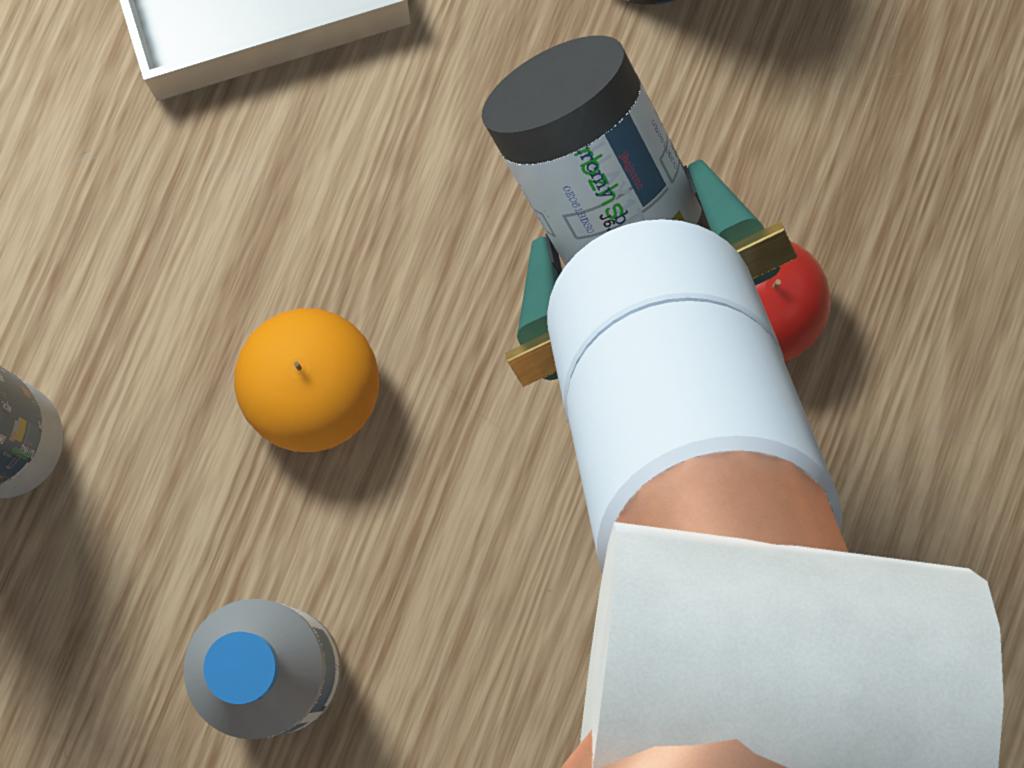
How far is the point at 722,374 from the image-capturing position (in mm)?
519

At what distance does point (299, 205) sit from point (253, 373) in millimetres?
116

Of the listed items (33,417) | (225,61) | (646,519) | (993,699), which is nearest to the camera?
(993,699)

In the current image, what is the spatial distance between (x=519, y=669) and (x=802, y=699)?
0.45 metres

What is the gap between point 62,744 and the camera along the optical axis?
2.769 ft

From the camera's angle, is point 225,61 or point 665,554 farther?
point 225,61

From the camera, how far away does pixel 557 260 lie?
26.60 inches

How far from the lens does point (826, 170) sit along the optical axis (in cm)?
89.5

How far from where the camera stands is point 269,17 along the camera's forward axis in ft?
2.97

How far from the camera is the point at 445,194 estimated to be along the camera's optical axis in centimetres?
89.2

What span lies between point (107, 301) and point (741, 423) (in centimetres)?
47.4

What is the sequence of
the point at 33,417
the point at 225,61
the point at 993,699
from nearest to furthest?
the point at 993,699
the point at 33,417
the point at 225,61

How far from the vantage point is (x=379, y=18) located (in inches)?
34.97

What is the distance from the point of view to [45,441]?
839 mm

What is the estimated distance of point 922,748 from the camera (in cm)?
41.0

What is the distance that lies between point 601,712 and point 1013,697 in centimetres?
49.9

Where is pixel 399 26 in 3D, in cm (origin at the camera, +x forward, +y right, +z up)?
(90.7, -5.9, 18.8)

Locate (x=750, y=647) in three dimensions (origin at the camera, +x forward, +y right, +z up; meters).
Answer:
(0.416, 0.057, -0.063)

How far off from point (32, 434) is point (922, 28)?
49.9cm

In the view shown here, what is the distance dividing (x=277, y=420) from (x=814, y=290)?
0.26m

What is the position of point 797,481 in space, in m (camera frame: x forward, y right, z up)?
(0.488, 0.081, -0.028)
